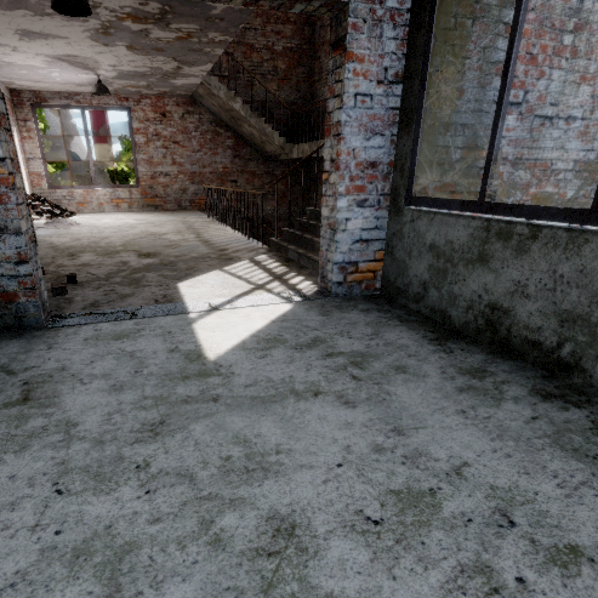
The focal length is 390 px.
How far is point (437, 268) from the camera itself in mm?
3129

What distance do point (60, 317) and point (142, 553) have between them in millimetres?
2485

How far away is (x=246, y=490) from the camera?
4.44ft

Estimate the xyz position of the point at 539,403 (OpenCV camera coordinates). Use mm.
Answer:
(1196, 534, 2029)

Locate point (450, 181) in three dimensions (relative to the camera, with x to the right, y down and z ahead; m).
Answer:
(1.37, -1.05, 3.81)

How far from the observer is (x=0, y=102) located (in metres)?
2.52

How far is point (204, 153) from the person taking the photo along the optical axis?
12.5 m

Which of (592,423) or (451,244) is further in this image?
(451,244)

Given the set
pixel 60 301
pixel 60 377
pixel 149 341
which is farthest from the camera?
pixel 60 301

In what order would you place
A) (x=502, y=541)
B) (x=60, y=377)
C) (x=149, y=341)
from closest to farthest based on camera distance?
(x=502, y=541) < (x=60, y=377) < (x=149, y=341)

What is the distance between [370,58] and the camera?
321cm

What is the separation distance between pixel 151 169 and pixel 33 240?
400 inches

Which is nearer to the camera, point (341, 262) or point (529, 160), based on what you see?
point (341, 262)

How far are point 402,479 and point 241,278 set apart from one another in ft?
10.3

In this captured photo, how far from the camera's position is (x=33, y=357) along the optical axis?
2.32 metres

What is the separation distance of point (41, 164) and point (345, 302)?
11309mm

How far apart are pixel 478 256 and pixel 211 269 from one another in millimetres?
2949

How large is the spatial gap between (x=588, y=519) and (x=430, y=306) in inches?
79.4

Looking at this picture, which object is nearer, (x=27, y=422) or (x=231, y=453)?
(x=231, y=453)

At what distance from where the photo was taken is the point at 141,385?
6.69ft

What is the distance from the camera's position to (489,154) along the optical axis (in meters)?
2.66

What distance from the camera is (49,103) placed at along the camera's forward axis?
10.6 metres

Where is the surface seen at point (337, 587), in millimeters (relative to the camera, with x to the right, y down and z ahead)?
(108, 810, 1032)
